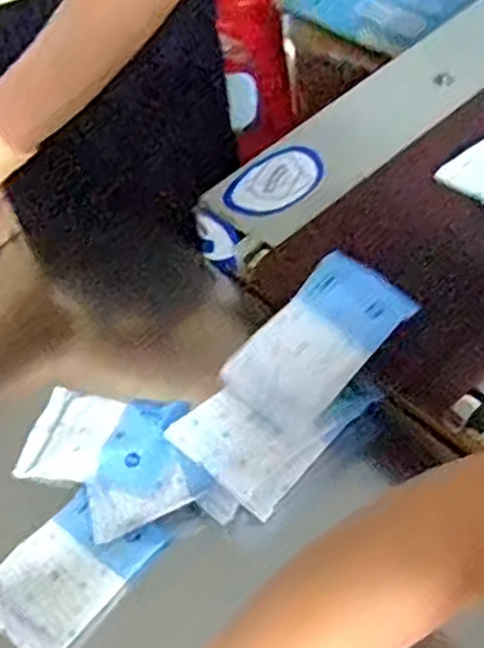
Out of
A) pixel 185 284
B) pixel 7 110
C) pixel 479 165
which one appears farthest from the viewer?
pixel 185 284

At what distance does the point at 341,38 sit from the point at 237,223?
716 millimetres

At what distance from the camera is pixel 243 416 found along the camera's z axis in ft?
1.83

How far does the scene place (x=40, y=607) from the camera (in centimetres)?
51.9

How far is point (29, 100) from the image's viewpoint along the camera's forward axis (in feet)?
2.00

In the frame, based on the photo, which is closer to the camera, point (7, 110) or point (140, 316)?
point (7, 110)

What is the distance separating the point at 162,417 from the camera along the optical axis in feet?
1.93

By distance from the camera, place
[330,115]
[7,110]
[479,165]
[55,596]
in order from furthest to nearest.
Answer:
[330,115], [479,165], [7,110], [55,596]

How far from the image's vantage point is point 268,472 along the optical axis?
1.754 feet

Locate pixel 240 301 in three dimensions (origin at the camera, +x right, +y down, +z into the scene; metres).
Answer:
(-0.002, -0.019, 0.748)

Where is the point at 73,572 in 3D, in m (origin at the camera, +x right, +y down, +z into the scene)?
(-0.125, 0.184, 0.534)

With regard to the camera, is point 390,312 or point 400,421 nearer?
point 390,312

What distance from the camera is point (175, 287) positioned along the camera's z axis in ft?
2.99

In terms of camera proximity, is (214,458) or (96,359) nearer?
(214,458)

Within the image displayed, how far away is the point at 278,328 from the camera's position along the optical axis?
0.57 meters

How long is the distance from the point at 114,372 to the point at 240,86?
0.91 m

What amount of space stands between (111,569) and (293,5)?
105.2cm

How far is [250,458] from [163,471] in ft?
0.23

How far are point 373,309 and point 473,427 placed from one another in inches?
4.44

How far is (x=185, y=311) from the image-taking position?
0.93 meters

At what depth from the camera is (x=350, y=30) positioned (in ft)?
4.08

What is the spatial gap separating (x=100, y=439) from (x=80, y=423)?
2.8cm

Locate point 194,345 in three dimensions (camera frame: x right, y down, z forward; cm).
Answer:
(-6.0, 3.1, 95.6)
